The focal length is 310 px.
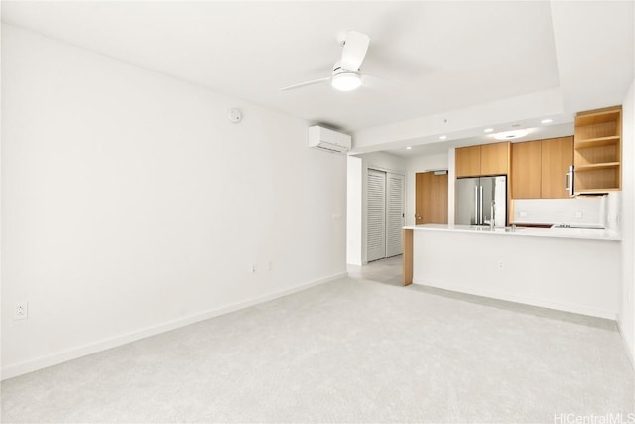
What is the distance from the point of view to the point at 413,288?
4414mm

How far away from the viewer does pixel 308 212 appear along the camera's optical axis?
14.6ft

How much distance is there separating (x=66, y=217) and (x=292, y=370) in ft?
6.81

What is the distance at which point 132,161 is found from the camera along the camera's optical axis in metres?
2.71

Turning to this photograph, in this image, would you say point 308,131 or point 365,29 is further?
point 308,131

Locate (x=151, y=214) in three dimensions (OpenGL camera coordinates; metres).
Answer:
(-1.54, -0.03, -2.83)

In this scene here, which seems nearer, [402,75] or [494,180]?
[402,75]

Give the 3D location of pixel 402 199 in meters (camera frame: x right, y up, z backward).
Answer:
(2.08, 0.32, -7.47)

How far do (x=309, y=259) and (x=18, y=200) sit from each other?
3161mm

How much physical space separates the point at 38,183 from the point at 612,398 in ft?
13.4

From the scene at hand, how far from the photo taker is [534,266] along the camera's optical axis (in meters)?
3.70

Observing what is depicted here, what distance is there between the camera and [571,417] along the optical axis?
5.53 ft

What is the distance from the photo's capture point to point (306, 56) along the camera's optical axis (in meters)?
2.53

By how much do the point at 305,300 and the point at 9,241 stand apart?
279 cm

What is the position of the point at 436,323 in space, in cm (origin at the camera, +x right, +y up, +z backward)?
(119, -112, -307)

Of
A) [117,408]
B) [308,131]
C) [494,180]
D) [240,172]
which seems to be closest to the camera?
[117,408]

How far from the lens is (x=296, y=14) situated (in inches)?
78.8

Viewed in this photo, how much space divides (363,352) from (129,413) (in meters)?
1.61

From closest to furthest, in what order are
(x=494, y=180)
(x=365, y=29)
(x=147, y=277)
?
(x=365, y=29)
(x=147, y=277)
(x=494, y=180)

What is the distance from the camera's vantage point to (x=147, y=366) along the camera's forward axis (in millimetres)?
2252

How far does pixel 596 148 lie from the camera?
3498 millimetres

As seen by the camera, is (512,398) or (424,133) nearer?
(512,398)

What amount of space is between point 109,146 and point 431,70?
290cm
